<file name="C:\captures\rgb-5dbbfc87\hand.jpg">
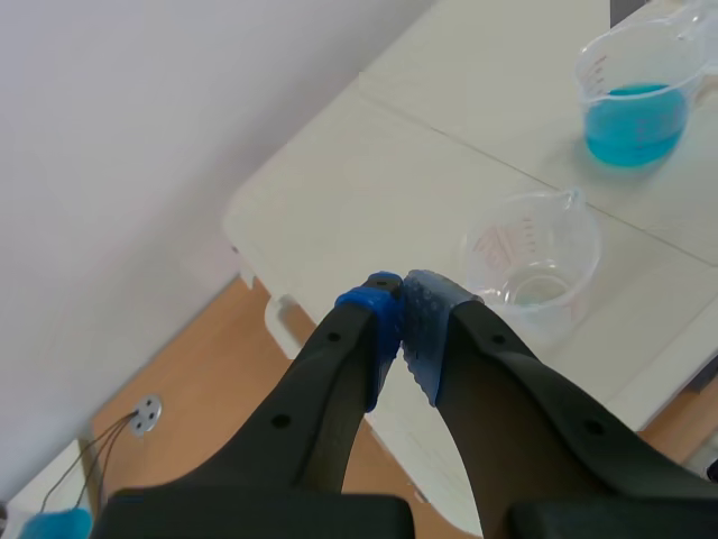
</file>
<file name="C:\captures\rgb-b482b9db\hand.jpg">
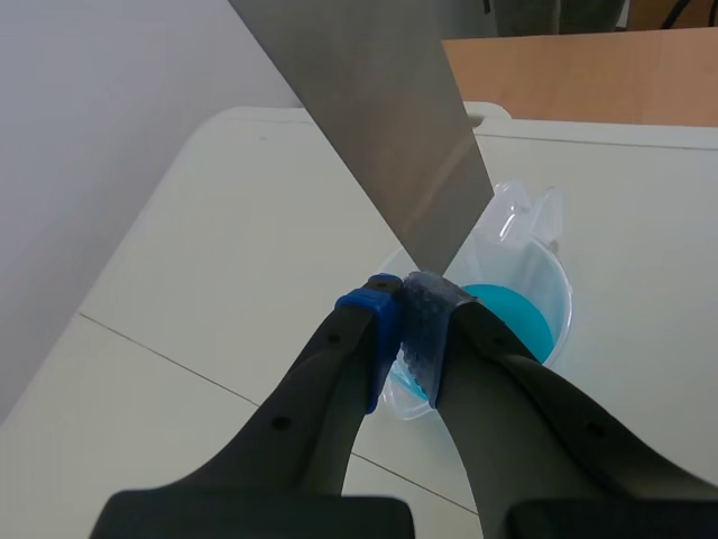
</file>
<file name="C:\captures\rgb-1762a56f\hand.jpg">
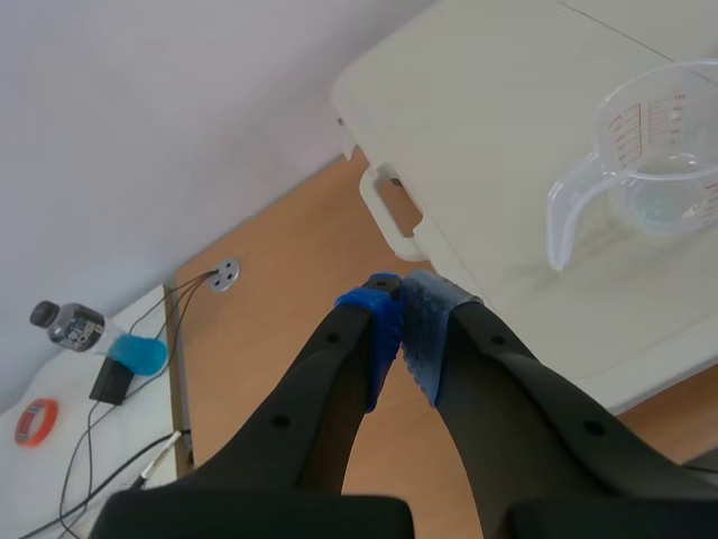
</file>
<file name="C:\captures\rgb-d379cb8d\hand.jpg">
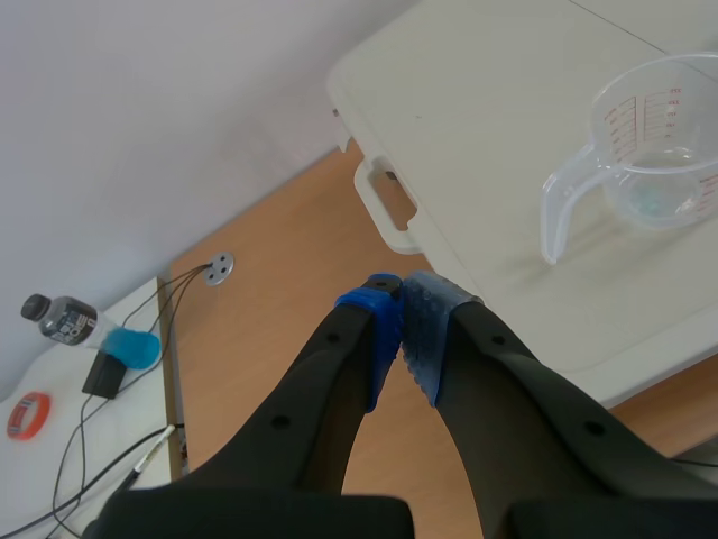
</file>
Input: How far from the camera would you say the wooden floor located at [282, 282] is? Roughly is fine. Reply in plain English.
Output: Somewhere near 76 centimeters.
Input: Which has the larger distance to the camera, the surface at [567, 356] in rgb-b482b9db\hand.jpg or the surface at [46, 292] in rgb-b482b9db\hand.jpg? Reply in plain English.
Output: The surface at [46, 292] in rgb-b482b9db\hand.jpg sits farther back.
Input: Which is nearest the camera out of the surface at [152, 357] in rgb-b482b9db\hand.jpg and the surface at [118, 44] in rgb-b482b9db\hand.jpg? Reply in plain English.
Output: That would be the surface at [152, 357] in rgb-b482b9db\hand.jpg.
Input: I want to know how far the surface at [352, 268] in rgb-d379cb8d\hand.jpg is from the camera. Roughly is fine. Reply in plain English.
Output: It's about 70 centimeters away.
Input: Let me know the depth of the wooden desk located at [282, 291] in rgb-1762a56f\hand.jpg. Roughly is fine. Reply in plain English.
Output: I'd estimate 76 centimeters.
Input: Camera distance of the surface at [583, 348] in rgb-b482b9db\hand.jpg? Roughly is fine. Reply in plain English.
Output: That's 25 centimeters.
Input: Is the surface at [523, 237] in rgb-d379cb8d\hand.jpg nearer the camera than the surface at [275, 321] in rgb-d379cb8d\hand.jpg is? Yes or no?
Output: yes
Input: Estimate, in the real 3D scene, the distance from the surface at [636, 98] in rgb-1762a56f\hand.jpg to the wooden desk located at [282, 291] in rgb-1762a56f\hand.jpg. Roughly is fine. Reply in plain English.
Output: Estimated: 58 centimeters.
